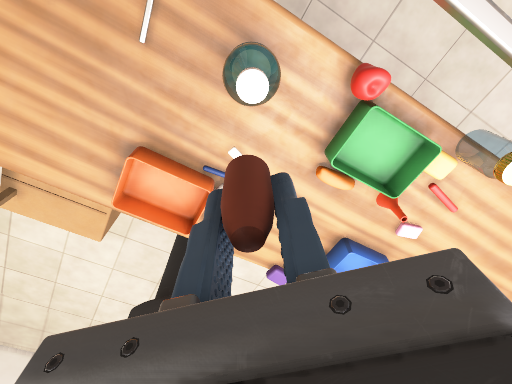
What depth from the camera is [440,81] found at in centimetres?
119.2

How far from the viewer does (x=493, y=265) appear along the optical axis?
0.695m

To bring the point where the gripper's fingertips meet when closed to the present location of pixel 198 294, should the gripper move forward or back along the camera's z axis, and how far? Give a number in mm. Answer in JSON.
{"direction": "back", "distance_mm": 65}

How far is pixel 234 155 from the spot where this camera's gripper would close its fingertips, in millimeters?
366

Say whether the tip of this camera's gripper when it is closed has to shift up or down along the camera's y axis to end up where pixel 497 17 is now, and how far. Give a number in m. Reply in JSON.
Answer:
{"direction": "up", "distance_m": 0.135}

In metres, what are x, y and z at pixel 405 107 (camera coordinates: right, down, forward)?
(0.266, -0.150, 0.480)

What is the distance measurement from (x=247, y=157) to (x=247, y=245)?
57 millimetres

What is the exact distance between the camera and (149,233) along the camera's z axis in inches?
62.75

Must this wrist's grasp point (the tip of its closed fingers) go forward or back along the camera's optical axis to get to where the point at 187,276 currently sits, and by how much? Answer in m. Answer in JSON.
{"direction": "back", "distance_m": 0.057}

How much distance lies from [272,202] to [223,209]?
0.88 inches

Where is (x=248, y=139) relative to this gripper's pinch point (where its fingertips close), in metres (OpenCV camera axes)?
(-0.012, -0.100, 0.350)

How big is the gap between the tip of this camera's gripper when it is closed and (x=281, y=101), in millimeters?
356

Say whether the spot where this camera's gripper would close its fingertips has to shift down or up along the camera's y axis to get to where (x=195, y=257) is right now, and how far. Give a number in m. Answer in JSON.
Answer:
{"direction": "down", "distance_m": 0.023}

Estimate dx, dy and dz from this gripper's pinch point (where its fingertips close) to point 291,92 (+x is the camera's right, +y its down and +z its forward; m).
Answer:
(0.063, -0.173, 0.308)

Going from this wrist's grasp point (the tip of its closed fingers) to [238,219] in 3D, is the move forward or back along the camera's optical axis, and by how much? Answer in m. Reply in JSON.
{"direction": "back", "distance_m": 0.047}

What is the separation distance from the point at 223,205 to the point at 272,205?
0.022 m

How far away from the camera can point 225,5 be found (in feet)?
1.302

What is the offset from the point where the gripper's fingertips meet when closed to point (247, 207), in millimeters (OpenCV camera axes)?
(-1, 4, -44)

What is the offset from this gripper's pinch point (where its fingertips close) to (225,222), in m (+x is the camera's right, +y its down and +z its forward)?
(-0.011, 0.011, -0.041)

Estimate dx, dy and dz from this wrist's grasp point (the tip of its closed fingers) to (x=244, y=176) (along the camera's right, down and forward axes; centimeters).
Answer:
(-0.3, -0.9, -2.7)
